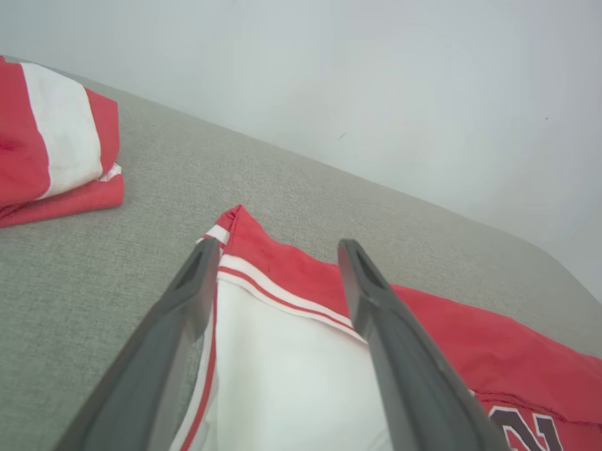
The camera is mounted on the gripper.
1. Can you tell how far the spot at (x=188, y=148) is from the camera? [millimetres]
Its depth is about 295 mm.
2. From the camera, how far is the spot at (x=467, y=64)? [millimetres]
About 577 mm.
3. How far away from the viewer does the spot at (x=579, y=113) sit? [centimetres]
67.1 cm or so.
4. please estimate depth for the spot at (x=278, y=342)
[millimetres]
About 178 mm.
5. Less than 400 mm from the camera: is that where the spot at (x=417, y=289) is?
yep
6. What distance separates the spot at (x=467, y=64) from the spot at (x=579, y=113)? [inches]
~11.9 in
